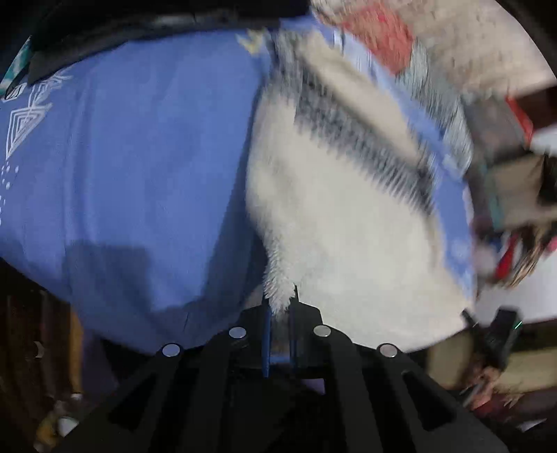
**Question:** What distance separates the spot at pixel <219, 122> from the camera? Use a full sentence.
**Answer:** Along the camera's viewing axis, the spot at pixel <219, 122> is 0.182 m out.

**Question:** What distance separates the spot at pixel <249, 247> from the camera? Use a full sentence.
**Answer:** Along the camera's viewing axis, the spot at pixel <249, 247> is 0.176 m out.

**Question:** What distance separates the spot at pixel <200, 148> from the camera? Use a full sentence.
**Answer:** Along the camera's viewing axis, the spot at pixel <200, 148> is 0.168 m out.

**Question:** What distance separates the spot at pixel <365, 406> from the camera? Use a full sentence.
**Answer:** Along the camera's viewing axis, the spot at pixel <365, 406> is 0.038 m out.

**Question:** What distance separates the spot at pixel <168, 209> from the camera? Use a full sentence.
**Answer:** Along the camera's viewing axis, the spot at pixel <168, 209> is 0.147 m out.

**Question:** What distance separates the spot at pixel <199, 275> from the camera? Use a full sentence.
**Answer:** Along the camera's viewing axis, the spot at pixel <199, 275> is 0.152 m out.

